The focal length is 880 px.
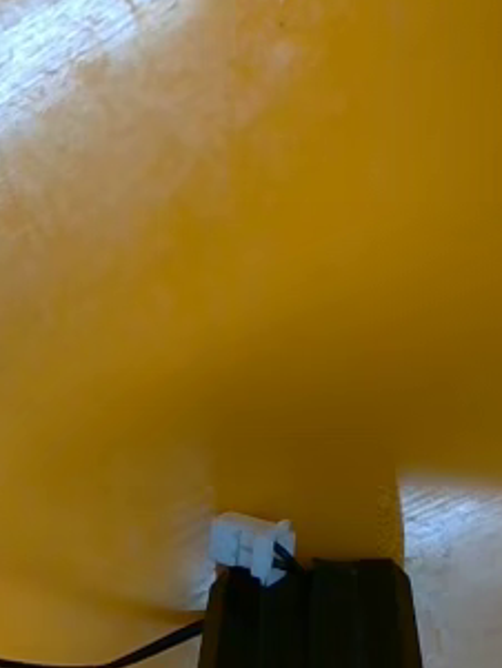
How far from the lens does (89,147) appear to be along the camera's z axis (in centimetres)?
8.6

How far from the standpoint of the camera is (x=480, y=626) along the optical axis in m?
0.107

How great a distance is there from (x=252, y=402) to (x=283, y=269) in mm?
16

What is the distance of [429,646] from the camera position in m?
0.109

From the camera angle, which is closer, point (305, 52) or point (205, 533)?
point (305, 52)

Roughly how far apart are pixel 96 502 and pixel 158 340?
23mm

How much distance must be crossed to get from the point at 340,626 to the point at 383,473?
0.052 ft

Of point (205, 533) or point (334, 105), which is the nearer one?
point (334, 105)

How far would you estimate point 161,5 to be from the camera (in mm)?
78

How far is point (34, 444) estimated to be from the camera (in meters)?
0.103

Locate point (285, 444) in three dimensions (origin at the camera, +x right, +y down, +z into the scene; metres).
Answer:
(0.004, 0.012, 0.099)

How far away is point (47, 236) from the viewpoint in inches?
3.57

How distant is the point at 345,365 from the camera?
0.093 meters

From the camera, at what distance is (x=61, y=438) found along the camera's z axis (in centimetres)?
10.2

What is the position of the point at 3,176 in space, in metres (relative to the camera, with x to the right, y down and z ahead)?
(-0.025, -0.016, 0.088)

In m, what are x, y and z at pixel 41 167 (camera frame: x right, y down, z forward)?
(-0.021, -0.017, 0.087)

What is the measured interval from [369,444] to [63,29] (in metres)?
0.054

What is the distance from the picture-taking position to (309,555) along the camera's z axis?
0.105 m

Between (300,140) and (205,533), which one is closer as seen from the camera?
(300,140)
